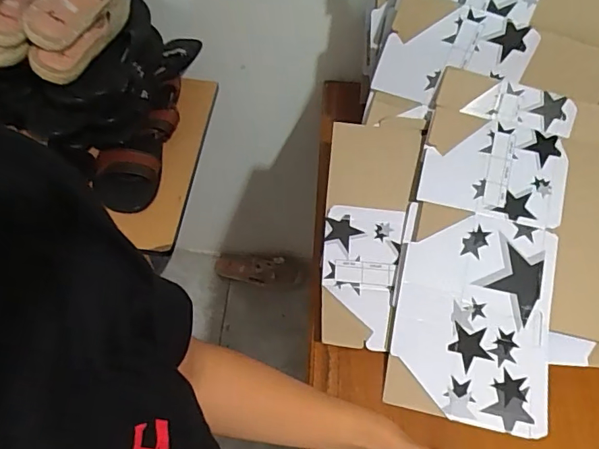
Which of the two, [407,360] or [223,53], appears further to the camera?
[223,53]

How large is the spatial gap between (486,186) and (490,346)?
0.727 feet

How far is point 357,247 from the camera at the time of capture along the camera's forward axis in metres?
0.691

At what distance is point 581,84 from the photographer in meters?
0.698

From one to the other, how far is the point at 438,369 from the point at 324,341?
0.149 m

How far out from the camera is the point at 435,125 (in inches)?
27.87

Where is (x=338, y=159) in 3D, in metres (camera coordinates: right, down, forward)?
(0.058, -0.096, 0.719)

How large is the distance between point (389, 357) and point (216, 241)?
96.4 centimetres

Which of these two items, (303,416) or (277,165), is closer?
(303,416)

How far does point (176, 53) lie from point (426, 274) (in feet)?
1.786

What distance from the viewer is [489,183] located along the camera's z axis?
69.2 cm

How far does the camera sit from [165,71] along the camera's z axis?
83.3 centimetres

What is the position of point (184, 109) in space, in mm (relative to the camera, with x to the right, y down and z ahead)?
(-216, -216, 913)

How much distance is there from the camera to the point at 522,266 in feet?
2.196

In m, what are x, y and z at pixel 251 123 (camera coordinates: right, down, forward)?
(-0.110, -0.231, 1.113)

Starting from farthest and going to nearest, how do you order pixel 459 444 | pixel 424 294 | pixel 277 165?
pixel 277 165, pixel 424 294, pixel 459 444

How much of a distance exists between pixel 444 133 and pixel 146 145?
47.1 centimetres

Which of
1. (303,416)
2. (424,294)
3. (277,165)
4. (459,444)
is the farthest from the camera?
(277,165)

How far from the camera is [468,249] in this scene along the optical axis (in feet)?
2.207

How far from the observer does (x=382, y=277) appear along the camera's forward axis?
68.0 centimetres

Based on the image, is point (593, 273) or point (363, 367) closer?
point (363, 367)

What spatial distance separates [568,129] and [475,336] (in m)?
0.335

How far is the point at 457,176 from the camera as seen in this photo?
0.697 metres
